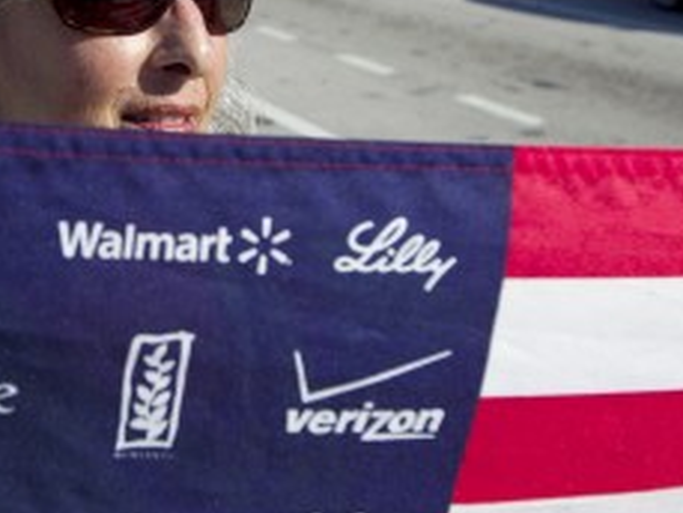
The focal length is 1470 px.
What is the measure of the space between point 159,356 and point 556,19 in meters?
15.3

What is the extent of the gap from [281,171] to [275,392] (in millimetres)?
241

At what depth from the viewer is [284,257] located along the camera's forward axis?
1614 millimetres

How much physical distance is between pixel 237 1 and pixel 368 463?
2.35 feet

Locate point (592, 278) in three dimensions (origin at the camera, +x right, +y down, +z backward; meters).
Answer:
(0.29, 0.03, -1.80)

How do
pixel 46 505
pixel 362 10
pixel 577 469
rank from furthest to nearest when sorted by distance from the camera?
pixel 362 10
pixel 577 469
pixel 46 505

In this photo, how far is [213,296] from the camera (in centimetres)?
157

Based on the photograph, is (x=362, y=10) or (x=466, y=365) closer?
(x=466, y=365)

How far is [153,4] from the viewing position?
1933mm

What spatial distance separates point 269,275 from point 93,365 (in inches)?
8.5

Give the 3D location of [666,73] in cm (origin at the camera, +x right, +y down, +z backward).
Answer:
(262, -148, -1254)

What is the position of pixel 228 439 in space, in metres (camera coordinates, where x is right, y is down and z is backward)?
(-0.12, 0.20, -1.60)

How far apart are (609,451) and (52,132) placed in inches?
31.1

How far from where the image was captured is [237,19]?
2.07 m

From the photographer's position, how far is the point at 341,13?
17.1 m

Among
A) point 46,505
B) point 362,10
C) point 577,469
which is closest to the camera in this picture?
point 46,505

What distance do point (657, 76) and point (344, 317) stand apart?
1115 cm

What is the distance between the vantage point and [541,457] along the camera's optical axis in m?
1.79

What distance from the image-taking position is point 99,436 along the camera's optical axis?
1549 millimetres

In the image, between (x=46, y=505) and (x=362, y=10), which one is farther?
(x=362, y=10)

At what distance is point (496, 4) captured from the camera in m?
17.7

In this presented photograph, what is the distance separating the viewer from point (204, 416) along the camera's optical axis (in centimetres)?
159

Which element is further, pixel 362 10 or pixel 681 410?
pixel 362 10
